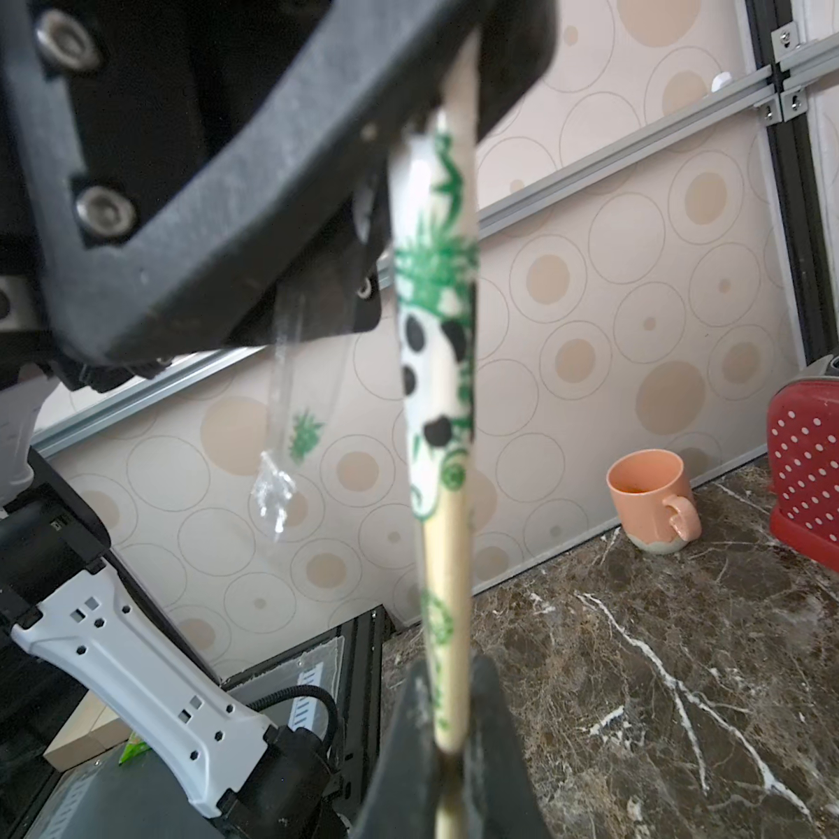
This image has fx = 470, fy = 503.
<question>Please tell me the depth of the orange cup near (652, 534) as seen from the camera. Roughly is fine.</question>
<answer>56 cm</answer>
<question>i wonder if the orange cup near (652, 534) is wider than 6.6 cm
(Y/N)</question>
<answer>Y</answer>
